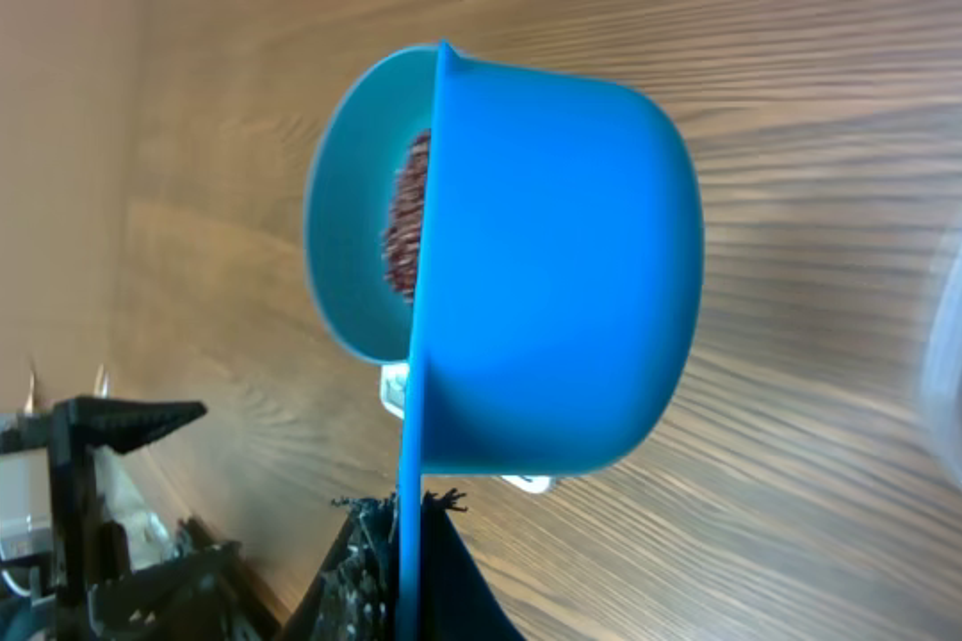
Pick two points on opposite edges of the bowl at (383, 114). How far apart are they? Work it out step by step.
Actual size ≈ 16.0 cm
Opposite edges: (349, 349), (377, 65)
Size in the image = √((377 - 349)² + (349 - 65)²) = 285 px
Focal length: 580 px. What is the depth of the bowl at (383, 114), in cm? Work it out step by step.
Depth = focal length × actual size / size in the image = 580 × 16.0 / 285 = 32.6 cm
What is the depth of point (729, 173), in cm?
28.0
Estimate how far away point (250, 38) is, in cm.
65.5
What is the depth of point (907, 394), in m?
0.228
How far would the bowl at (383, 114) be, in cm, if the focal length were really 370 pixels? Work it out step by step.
Depth = focal length × actual size / size in the image = 370 × 16.0 / 285 = 20.8 cm
